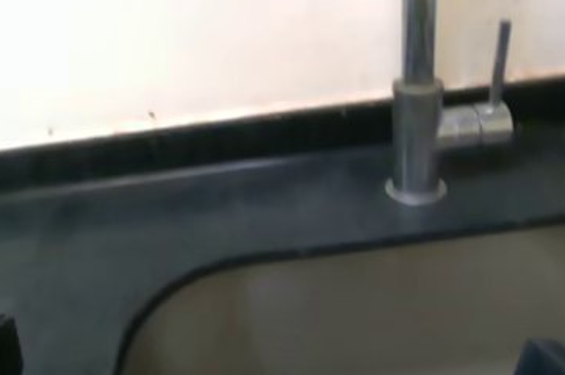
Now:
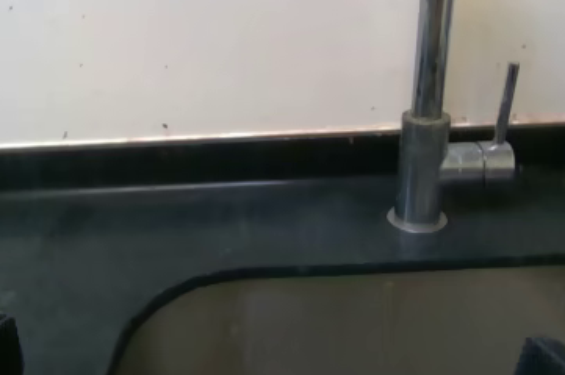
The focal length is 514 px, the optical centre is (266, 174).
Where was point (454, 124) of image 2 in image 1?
[448, 87]
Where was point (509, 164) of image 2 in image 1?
[507, 126]
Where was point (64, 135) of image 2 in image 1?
[50, 131]
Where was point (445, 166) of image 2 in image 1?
[441, 134]
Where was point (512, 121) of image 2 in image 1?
[507, 79]
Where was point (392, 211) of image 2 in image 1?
[390, 183]
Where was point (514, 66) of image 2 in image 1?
[505, 24]
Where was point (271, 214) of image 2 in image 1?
[267, 196]
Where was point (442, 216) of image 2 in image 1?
[441, 184]
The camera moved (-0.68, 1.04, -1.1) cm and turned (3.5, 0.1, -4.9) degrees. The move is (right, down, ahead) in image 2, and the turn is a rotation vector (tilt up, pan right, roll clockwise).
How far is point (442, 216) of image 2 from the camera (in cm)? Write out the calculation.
Match in image 1: (441, 184)
Lens distortion: small
With the camera's turn undone = (441, 184) rotated by (-3.5, -0.1, 4.9) degrees = (438, 230)
Disparity in y = 230 − 216 = 14 px
Pixels from centre = 230 − 174 = 56 px
Depth = (focal length × move down − pixels from centre × move ahead) ÷ disparity = (514 × 1.04 − 56 × (-1.1)) ÷ 14 = (534.56 − (-61.6)) ÷ 14 = 596.16 ÷ 14 = 42.6 cm
